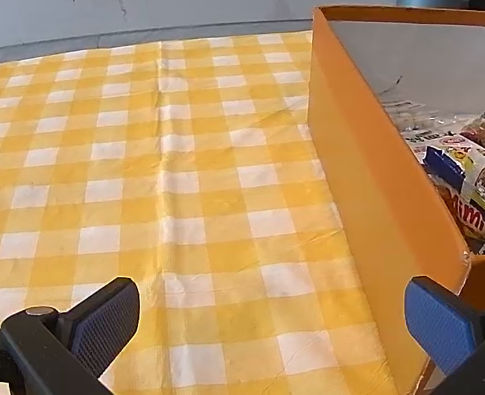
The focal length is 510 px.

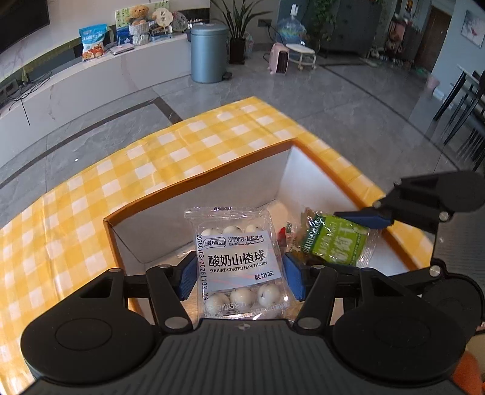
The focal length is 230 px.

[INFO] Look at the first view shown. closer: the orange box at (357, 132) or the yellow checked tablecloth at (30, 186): The orange box.
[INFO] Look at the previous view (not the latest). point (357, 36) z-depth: 41cm.
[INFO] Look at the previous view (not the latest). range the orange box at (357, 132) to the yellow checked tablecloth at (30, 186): 27cm.
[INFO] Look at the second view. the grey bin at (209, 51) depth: 116cm.
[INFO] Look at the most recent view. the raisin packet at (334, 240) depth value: 17cm.
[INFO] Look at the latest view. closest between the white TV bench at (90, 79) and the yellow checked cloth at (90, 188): The yellow checked cloth.
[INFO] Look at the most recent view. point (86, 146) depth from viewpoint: 93cm.
